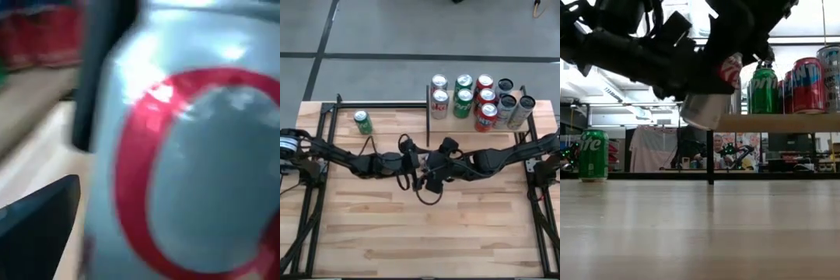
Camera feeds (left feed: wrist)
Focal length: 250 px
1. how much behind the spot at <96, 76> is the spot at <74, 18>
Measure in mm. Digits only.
185
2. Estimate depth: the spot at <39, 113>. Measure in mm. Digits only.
221
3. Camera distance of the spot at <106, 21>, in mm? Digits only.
74
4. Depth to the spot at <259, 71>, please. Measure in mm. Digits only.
49
